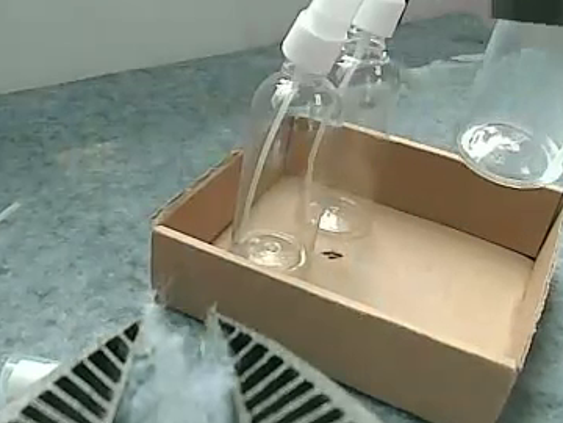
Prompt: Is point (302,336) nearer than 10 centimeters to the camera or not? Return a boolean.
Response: False

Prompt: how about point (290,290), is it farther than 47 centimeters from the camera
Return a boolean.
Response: False

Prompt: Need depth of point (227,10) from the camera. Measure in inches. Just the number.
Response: 22.5

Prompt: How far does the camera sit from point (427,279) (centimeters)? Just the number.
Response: 36.6

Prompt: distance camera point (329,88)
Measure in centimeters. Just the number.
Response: 31.2

